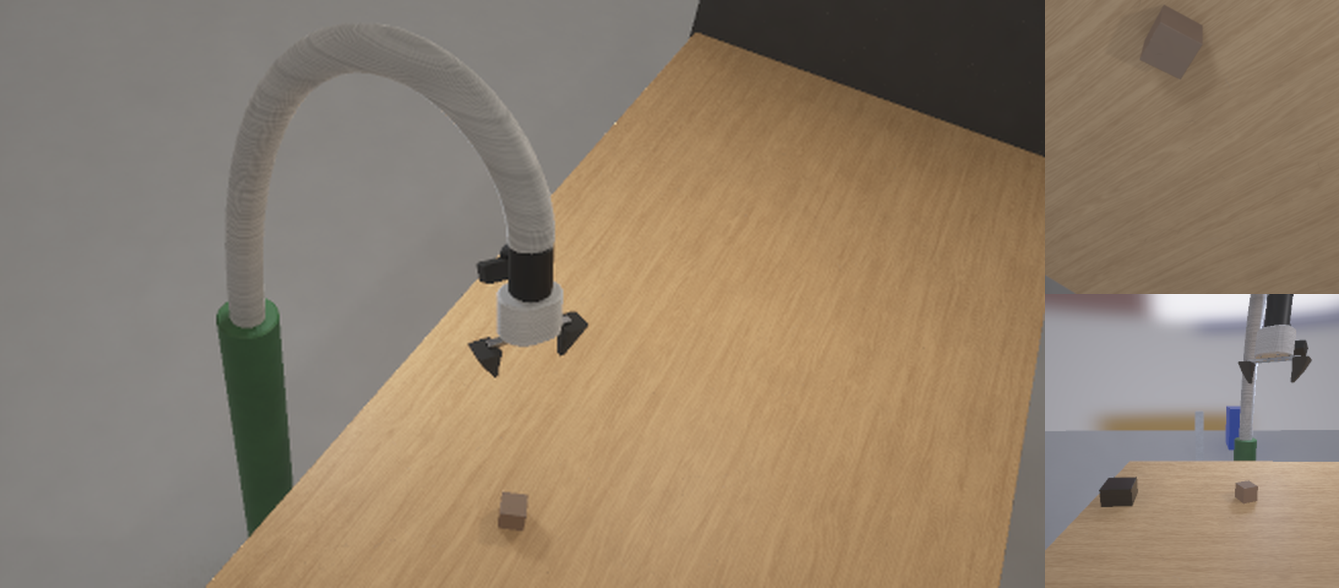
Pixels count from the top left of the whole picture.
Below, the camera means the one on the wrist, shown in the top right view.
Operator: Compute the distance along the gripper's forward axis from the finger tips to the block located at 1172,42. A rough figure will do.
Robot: 8 inches
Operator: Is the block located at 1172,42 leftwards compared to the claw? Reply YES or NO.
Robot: YES
